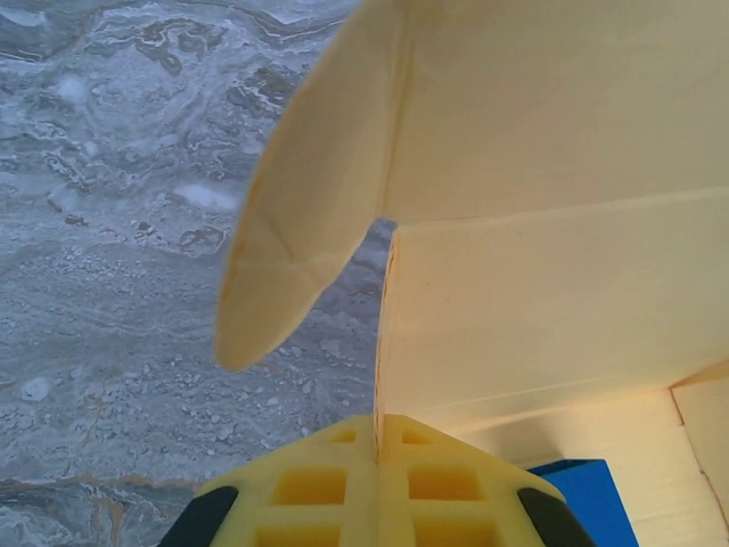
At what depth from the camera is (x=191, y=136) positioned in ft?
0.815

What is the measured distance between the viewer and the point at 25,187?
0.226 m

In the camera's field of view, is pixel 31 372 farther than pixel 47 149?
No

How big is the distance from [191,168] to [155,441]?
13.9cm

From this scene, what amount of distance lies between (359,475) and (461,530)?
0.016 meters

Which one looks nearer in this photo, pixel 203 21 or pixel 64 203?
pixel 64 203

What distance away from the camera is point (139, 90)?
0.259 metres

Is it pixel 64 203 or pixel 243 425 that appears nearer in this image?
pixel 243 425

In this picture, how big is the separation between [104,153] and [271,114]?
0.093 metres

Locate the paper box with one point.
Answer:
[547, 285]

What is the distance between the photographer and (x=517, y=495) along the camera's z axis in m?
0.061

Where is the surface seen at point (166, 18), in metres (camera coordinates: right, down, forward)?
(-0.131, -0.165, 0.285)

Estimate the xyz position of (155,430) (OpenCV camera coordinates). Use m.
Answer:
(-0.090, 0.065, 0.185)

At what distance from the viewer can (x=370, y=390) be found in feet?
0.656

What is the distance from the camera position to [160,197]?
9.08 inches

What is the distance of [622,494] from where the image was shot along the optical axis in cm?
18.2

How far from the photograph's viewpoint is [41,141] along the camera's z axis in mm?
239
